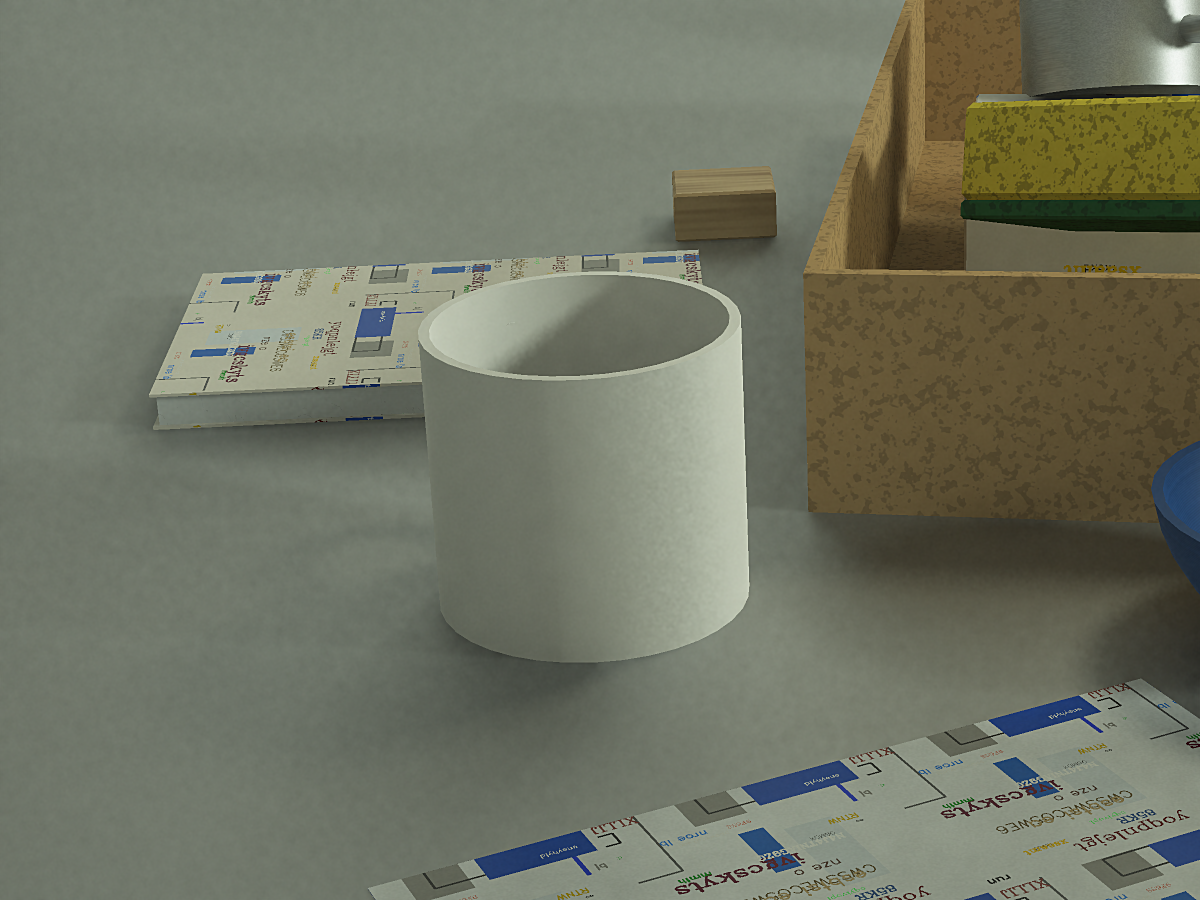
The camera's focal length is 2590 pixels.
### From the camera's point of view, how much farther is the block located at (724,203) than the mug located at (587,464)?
~349 mm

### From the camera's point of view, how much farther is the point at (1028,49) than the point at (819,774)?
~316 mm

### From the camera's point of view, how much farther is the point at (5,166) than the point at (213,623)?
~455 mm

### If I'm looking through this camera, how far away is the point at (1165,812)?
~603 mm

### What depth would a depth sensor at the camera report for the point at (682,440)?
~675 mm

